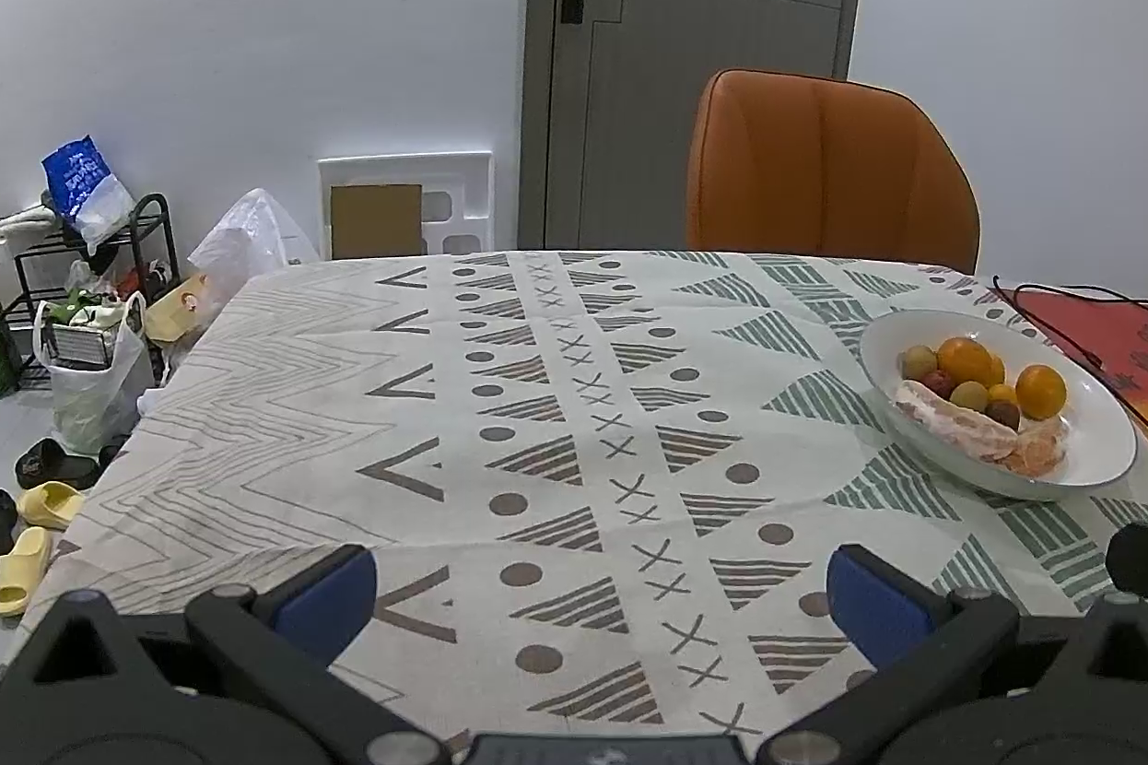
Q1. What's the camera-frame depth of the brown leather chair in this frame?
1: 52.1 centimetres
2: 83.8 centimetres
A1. 2

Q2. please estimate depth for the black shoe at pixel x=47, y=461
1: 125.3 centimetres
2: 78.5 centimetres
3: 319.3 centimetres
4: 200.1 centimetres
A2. 1

